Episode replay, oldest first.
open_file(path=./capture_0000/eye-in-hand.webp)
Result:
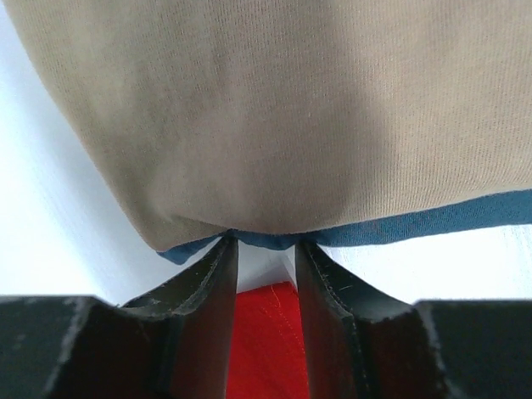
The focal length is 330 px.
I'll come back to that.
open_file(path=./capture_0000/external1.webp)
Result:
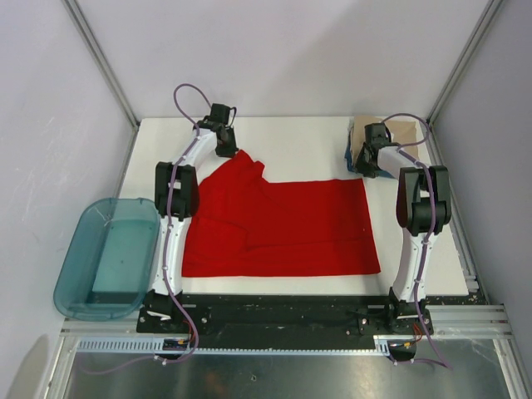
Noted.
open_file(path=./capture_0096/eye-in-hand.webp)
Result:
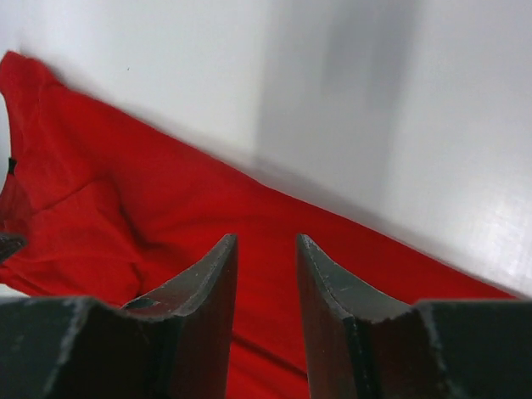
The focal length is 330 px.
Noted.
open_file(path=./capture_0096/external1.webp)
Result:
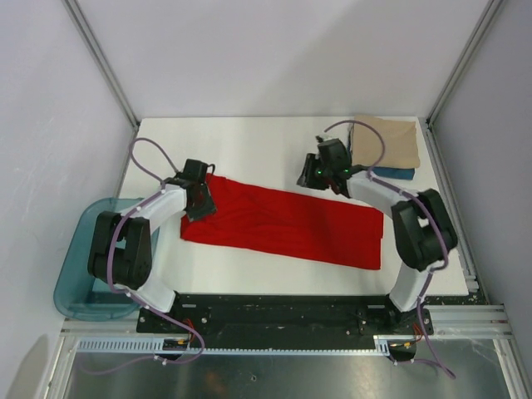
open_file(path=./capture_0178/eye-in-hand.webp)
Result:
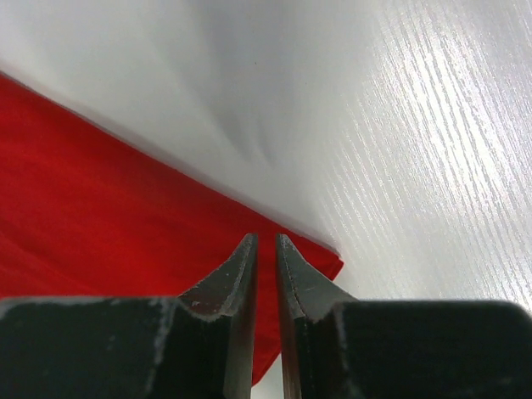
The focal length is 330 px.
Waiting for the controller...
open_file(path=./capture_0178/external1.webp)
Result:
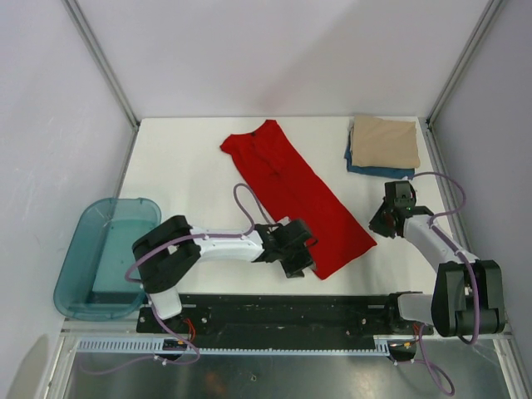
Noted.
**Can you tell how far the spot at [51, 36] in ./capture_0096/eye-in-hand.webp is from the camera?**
It's about 31.5 cm away.

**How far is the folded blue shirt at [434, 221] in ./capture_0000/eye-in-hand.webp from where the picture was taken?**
It's roughly 11.5 cm from the lens.

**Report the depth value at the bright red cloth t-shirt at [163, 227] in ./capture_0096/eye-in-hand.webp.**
Its depth is about 26.7 cm.

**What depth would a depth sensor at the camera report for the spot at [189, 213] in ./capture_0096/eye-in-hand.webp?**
Approximately 25.5 cm.

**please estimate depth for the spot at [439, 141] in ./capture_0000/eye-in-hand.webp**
About 8.2 cm.

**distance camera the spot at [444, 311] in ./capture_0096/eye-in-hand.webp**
Its depth is about 3.1 cm.

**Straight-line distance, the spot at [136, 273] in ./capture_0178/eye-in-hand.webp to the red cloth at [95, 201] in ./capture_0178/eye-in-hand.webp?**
5.6 cm or so.

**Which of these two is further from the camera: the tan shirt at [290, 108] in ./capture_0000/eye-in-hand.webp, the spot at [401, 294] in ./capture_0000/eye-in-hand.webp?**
The more distant is the spot at [401, 294] in ./capture_0000/eye-in-hand.webp.

